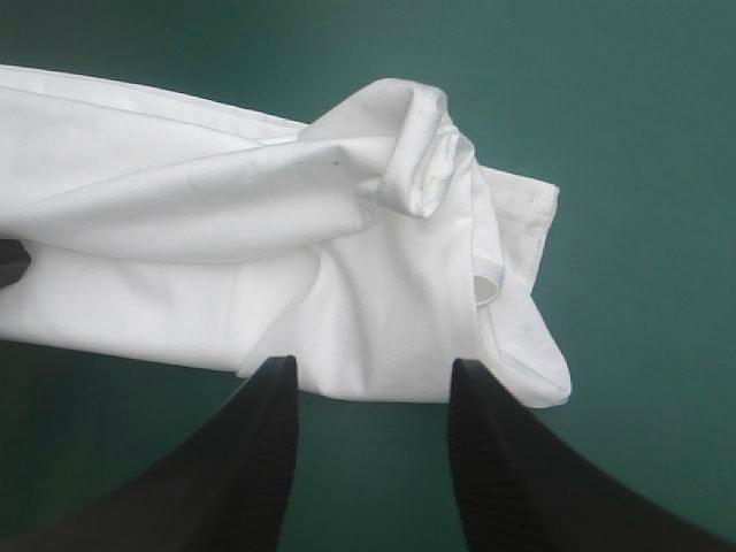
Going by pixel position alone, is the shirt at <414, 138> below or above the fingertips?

In the camera image, the shirt at <414, 138> is above the fingertips.

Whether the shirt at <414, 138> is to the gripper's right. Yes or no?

yes

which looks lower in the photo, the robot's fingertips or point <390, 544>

In the photo, point <390, 544> appears lower than the robot's fingertips.

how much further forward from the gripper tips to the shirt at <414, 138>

Close to 11.7 centimetres.

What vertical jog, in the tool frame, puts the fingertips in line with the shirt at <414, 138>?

Approximately 3.6 centimetres up.

